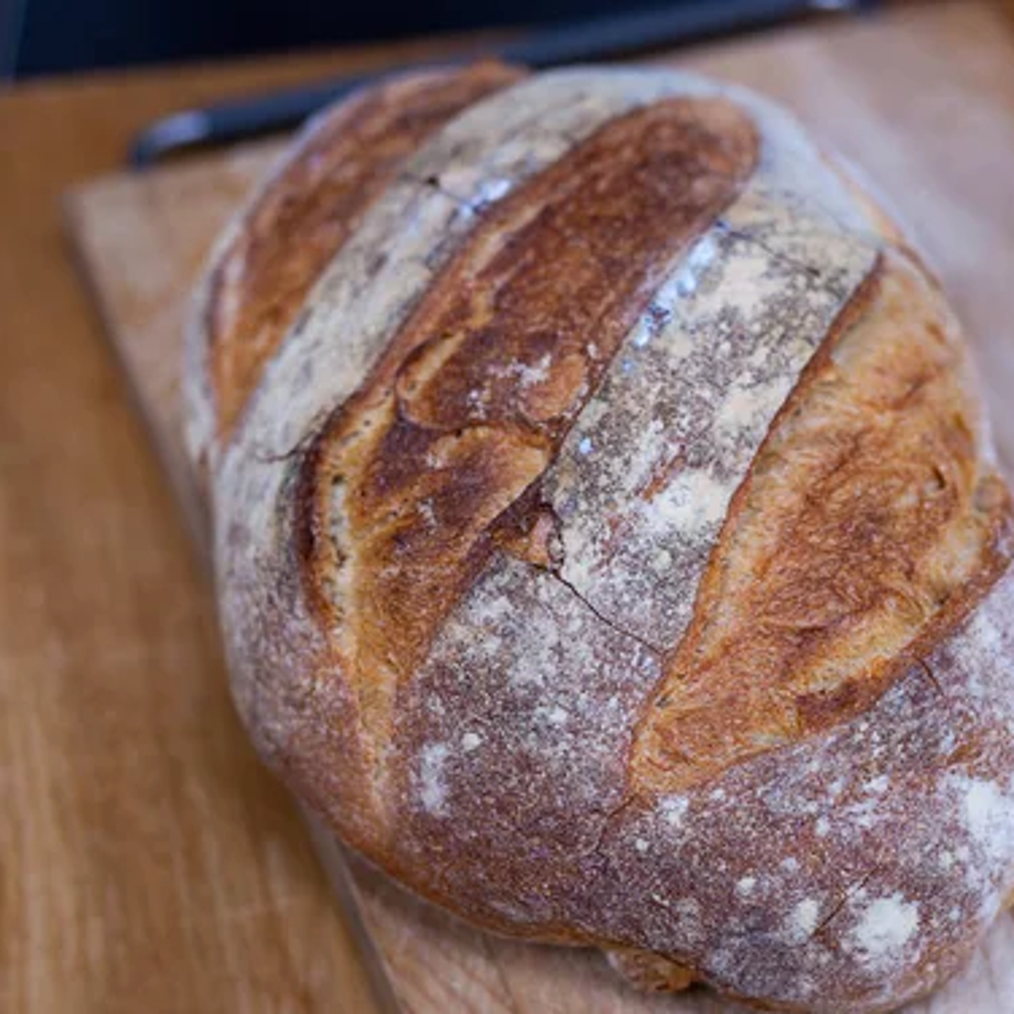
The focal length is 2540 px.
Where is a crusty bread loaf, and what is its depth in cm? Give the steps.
Position in the image: (624, 535)
Edge pixels: (341, 106), (923, 988)
Size in pixels = sqrt((923 - 341)^2 + (988 - 106)^2) = 1057 px
True size: about 25.0 cm
Distance from the camera = focal length * true size / size in pixels = 2540 * 25.0 / 1057 = 60.1 cm
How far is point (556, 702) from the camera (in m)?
0.579
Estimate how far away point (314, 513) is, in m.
0.612
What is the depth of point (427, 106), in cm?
70.9
